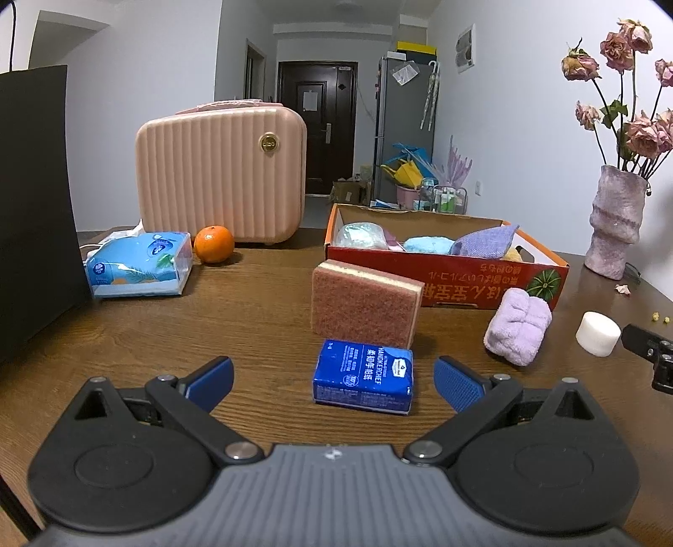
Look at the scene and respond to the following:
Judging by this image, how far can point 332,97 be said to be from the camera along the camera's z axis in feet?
13.33

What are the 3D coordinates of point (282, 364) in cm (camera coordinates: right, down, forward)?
(-4.7, 7.3, 27.0)

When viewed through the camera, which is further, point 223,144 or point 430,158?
point 430,158

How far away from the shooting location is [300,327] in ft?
1.06

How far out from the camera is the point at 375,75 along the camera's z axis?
3.87m

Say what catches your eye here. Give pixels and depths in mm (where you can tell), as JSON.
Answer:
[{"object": "blue handkerchief tissue pack", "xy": [363, 378], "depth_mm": 222}, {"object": "rolled lilac towel", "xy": [518, 325], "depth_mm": 262}, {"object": "white foam puck", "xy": [597, 333], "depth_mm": 270}, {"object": "black panel", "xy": [34, 211]}, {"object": "pink sponge", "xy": [365, 304], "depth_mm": 274}, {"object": "pink ribbed case", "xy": [221, 177], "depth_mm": 465}]

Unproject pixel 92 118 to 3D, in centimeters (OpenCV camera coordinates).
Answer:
(-248.1, -167.3, 216.5)

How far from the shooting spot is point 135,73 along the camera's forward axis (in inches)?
79.49

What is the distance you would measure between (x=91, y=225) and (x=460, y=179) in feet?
12.00

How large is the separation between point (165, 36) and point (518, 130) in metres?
2.93

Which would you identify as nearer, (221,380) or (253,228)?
(221,380)

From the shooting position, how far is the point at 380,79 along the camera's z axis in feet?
8.35

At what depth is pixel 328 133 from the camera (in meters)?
4.32

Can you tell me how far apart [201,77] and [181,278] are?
2.63m

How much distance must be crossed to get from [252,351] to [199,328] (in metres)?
0.07

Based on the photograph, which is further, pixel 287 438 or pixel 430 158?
pixel 430 158

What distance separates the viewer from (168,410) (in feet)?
0.24

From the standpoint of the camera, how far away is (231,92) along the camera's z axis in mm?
2537
